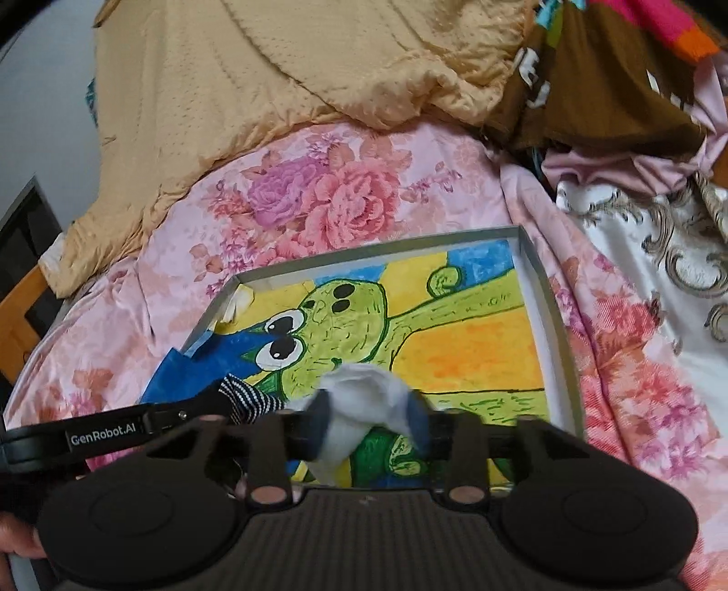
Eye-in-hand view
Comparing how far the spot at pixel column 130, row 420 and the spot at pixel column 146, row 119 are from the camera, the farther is the spot at pixel column 146, row 119.
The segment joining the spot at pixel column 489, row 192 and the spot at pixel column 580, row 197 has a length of 12 cm.
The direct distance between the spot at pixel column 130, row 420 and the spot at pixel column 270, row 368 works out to 15 cm.
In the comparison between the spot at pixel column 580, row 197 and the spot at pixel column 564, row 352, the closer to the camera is the spot at pixel column 564, row 352.
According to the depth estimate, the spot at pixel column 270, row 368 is 30 cm from the camera.
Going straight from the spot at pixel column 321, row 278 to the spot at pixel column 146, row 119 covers 72 cm.
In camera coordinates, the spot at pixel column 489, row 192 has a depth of 39 cm.
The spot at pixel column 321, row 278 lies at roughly 38 cm from the camera.
